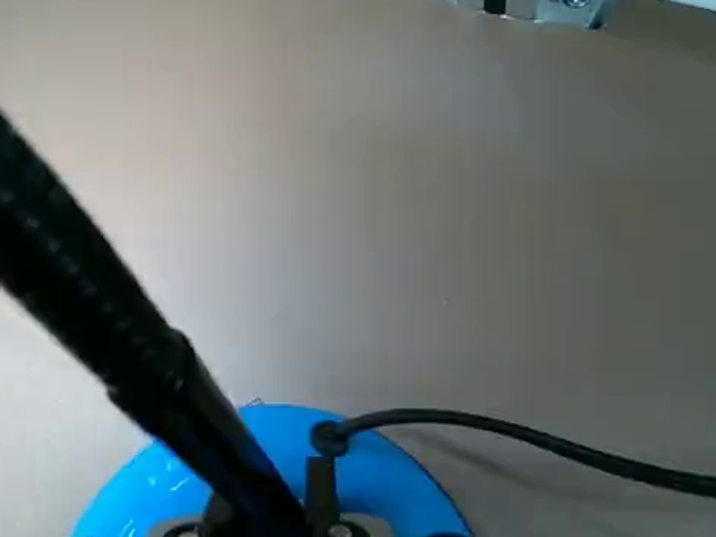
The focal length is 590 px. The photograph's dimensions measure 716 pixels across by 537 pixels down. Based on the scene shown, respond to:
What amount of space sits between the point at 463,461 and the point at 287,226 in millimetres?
116

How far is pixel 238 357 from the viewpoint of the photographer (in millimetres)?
219

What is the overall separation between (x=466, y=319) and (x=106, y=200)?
0.172 metres

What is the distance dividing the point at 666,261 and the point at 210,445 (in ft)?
0.619

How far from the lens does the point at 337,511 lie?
118 millimetres

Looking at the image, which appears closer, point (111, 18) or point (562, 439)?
point (562, 439)

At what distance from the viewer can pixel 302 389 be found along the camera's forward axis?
210 millimetres

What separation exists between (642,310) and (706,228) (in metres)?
0.042

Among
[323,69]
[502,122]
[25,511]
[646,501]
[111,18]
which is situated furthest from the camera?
[111,18]

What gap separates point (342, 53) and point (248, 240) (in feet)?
0.366

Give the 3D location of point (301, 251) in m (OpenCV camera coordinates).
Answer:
(-0.023, -0.007, 0.238)

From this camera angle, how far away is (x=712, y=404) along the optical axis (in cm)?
18.9

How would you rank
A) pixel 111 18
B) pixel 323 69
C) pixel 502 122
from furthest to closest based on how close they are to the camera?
pixel 111 18
pixel 323 69
pixel 502 122

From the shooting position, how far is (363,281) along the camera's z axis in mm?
228

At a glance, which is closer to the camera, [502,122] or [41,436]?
[41,436]

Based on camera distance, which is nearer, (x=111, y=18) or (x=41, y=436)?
(x=41, y=436)

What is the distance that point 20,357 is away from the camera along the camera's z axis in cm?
23.2

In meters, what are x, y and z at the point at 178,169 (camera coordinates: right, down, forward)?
(-0.084, -0.046, 0.270)

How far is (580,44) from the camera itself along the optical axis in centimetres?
27.1

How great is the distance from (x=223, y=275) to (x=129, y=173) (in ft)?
0.263

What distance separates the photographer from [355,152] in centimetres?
26.0

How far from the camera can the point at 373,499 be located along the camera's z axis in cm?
16.6

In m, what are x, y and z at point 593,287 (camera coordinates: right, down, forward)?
(0.083, 0.007, 0.214)
